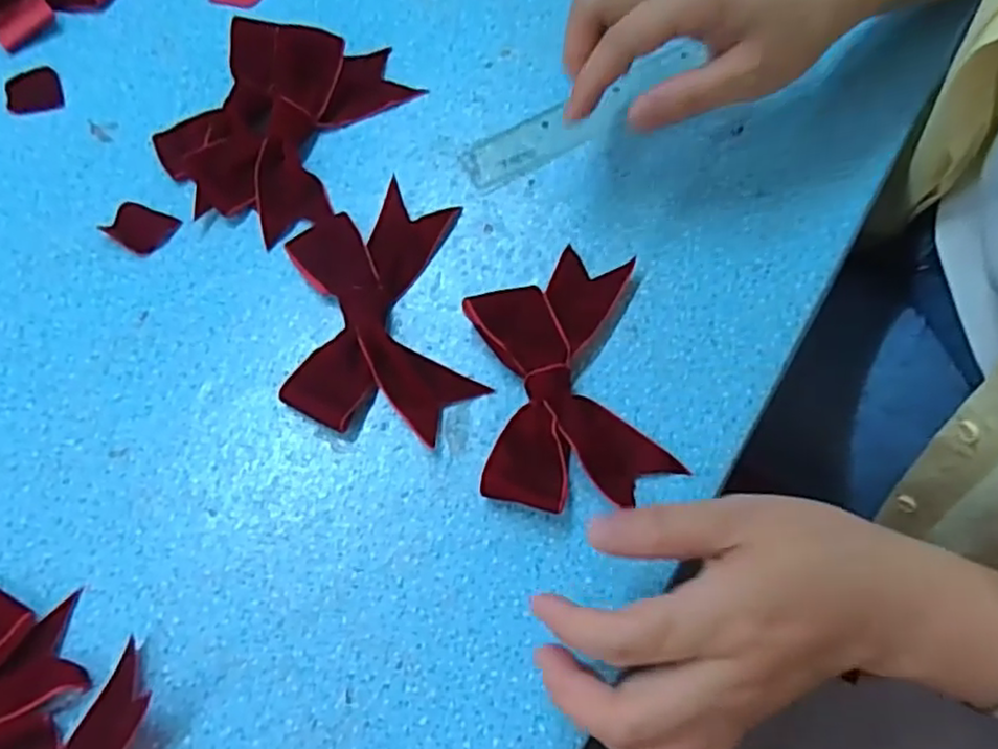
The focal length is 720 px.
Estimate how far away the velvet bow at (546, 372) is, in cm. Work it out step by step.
Edges: (566, 247), (565, 506)
True size ≈ 12.7 cm
Apparent size = √((566 - 565)² + (506 - 247)²) = 259 px
Depth = focal length × true size / apparent size = 720 × 12.7 / 259 = 35.3 cm
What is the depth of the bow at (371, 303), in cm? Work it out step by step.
Edges: (395, 177), (395, 409)
True size ≈ 12.0 cm
Apparent size = 409 - 177 = 232 px
Depth = focal length × true size / apparent size = 720 × 12.0 / 232 = 37.2 cm
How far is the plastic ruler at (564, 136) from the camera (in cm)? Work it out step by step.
Edges: (468, 176), (706, 53)
True size ≈ 15.8 cm
Apparent size = √((706 - 468)² + (176 - 53)²) = 268 px
Depth = focal length × true size / apparent size = 720 × 15.8 / 268 = 42.4 cm
